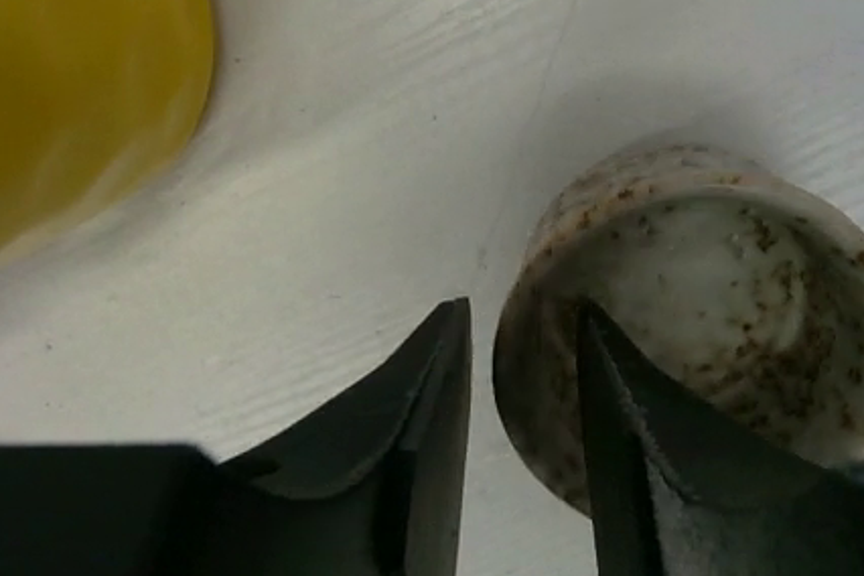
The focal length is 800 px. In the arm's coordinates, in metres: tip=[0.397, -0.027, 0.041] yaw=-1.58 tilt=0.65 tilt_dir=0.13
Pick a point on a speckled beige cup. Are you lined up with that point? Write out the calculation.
Speckled beige cup: at (755, 295)
Spot straight below the gripper: (519, 300)
Gap right in the image ≈ 0.047 m
Gap up in the image ≈ -0.005 m
Image right, in the arm's axes = (cos(yaw), sin(yaw)) = (cos(-1.58), sin(-1.58)) = (-0.009, -1.000)
Image up, in the arm's axes = (-sin(yaw), cos(yaw)) = (1.000, -0.009)
Move = gap right × image right + gap up × image up = 0.047 × (-0.009, -1.000) + (-0.005) × (1.000, -0.009) = (-0.005, -0.047) m
New position = tip + move = (0.397, -0.027) + (-0.005, -0.047) = (0.392, -0.074) m
Distance to move = √((-0.005)² + (-0.047)²) = 0.047 m
Lined up (within 0.02 m)? 0.047 ≥ 0.02, so no
